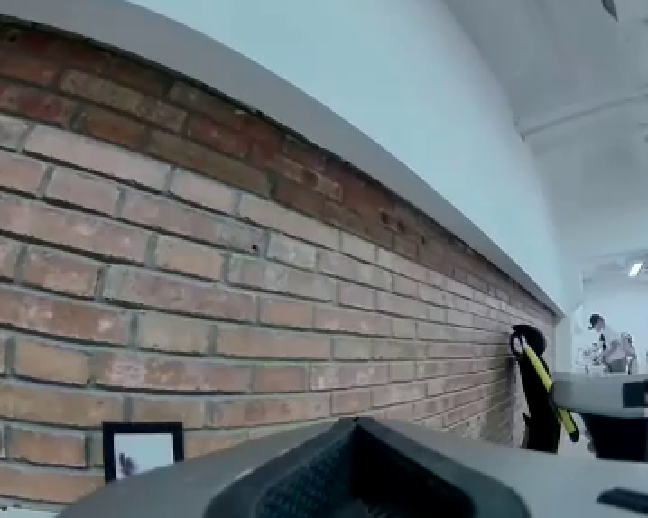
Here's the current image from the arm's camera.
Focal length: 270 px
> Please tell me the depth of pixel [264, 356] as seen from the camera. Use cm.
45.1 centimetres
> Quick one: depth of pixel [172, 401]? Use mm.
346 millimetres
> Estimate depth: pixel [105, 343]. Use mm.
312 millimetres
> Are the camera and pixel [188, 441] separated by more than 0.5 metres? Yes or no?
No
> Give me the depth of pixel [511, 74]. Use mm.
1738 millimetres
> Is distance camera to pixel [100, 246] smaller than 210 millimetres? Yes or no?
No
